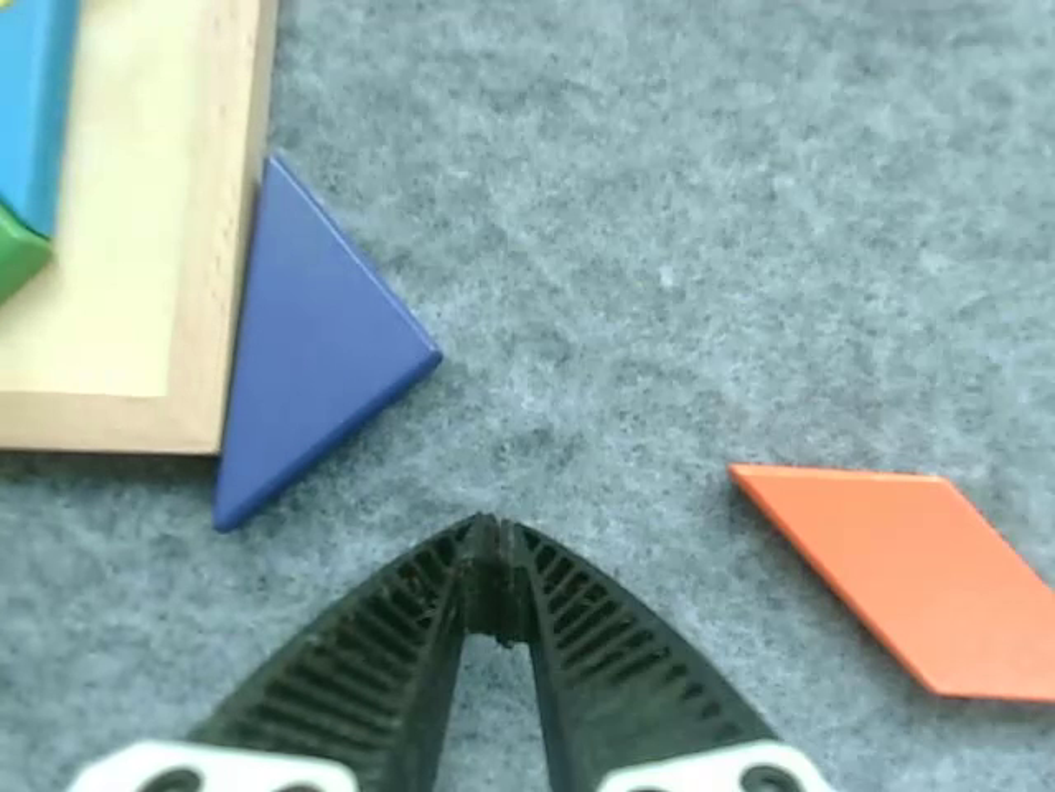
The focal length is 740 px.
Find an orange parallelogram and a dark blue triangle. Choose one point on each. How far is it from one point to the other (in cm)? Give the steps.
Orange parallelogram: pixel (907, 570), depth ≈ 12.4 cm
Dark blue triangle: pixel (299, 347), depth ≈ 12.6 cm
Gap across the image ≈ 10.8 cm
Depth gap = 12.6 - 12.4 = 0.2 cm
Straight-line distance = sqrt(gap across the image^2 + depth gap^2) = sqrt(10.8^2 + 0.2^2) = 10.8 cm
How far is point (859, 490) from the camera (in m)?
0.12
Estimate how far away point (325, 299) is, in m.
0.13
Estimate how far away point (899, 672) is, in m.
0.13
